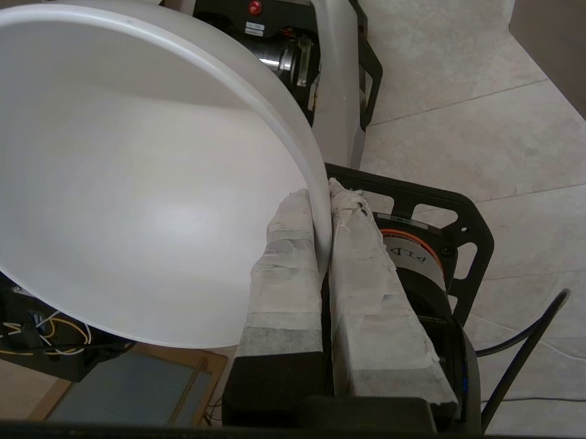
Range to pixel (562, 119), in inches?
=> About 41.2 inches
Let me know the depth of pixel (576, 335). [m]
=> About 1.466 metres
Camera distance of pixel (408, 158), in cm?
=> About 121.3 centimetres
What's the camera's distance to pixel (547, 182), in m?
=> About 1.156 metres
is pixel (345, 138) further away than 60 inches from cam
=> No
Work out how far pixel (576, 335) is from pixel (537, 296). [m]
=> About 0.254 metres
